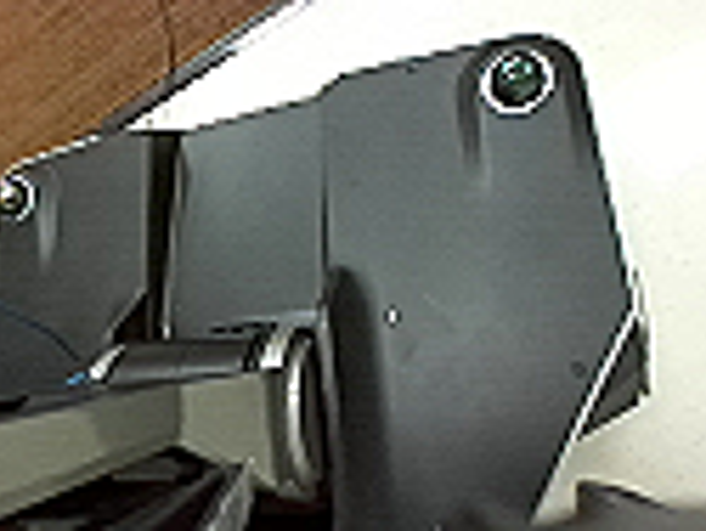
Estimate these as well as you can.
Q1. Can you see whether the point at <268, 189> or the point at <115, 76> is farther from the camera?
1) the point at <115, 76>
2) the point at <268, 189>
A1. 1) the point at <115, 76>

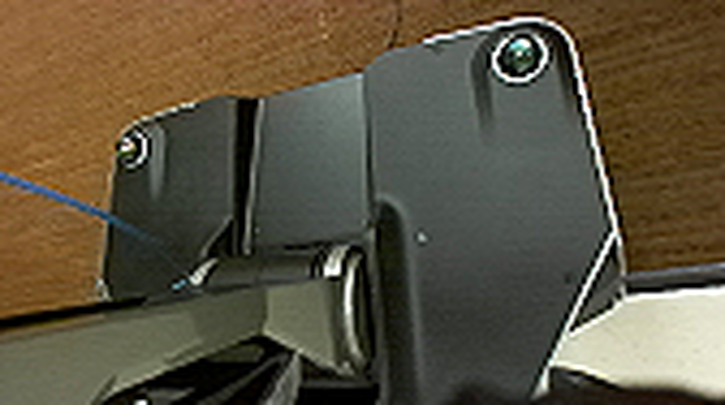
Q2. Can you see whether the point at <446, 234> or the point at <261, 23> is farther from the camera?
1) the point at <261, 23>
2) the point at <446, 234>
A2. 1) the point at <261, 23>

